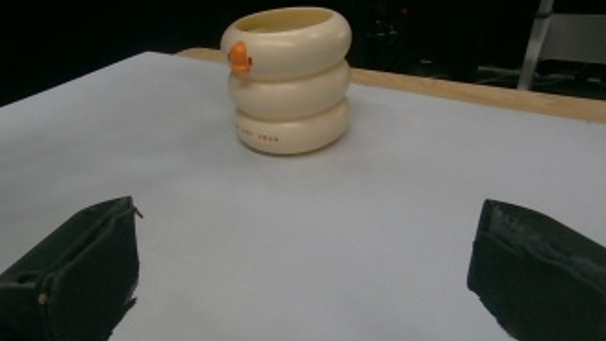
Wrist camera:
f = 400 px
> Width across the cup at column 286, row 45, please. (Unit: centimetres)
9.5
